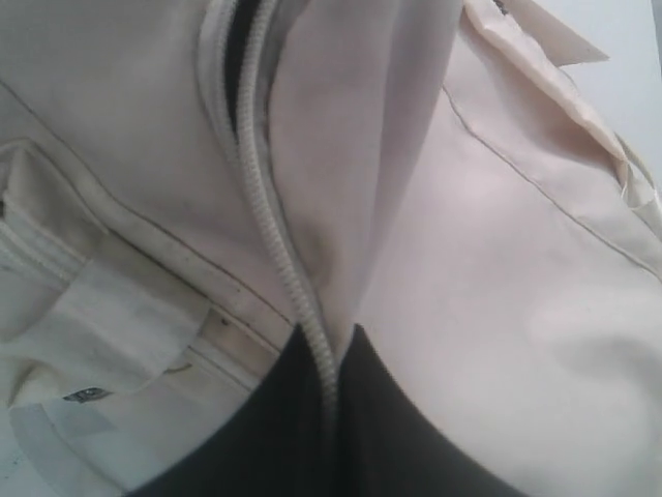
estimated 3D distance, the surface at (326, 378) to the surface at (344, 413):
11 mm
camera range to the surface at (326, 378):
93 mm
depth reading for the surface at (272, 397):
84 mm
the surface at (362, 435) distance from viewpoint:
74 mm
estimated 3D distance, the surface at (345, 420) to the surface at (417, 447):
14 mm
